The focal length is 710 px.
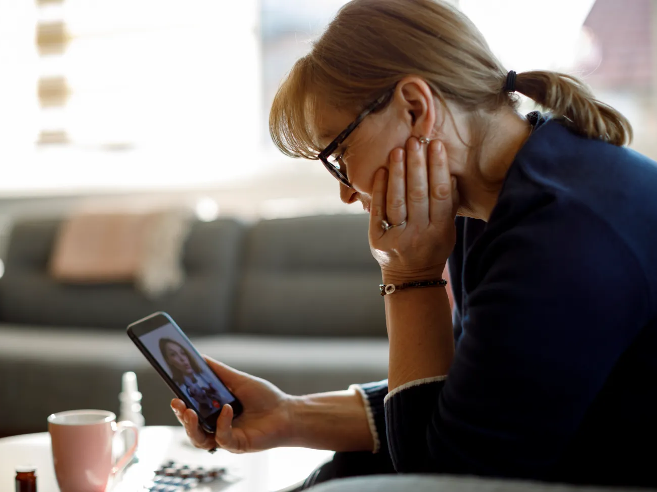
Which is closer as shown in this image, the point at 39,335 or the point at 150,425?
the point at 150,425

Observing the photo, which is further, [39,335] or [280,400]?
[39,335]

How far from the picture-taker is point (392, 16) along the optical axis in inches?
33.3

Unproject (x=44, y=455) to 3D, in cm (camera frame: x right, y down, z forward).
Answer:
(-46, 34, 116)

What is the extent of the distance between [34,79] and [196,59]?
939 millimetres

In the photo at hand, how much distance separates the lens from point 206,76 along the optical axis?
3.41 meters

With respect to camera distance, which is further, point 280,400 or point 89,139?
point 89,139

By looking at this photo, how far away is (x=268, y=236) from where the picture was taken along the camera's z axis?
2634 millimetres

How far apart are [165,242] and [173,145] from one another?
0.95m

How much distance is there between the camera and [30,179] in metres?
3.72

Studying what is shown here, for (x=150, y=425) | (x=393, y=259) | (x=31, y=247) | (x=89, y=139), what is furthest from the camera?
(x=89, y=139)

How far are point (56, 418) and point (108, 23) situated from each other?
9.90 ft

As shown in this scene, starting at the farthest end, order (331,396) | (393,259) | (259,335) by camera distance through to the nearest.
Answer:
(259,335) → (331,396) → (393,259)

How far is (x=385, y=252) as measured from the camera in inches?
36.7

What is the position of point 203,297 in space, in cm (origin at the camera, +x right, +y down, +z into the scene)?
(-46, 19, 259)

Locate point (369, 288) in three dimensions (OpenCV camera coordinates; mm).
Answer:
(136, 141, 2397)

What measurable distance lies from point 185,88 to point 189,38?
0.24 metres

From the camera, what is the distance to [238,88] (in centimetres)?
338

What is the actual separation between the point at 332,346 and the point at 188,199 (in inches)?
59.9

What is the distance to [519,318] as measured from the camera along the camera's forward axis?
2.15ft

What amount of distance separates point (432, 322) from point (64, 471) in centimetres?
50

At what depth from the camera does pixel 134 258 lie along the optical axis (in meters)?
2.73

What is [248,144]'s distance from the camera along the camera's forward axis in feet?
11.1
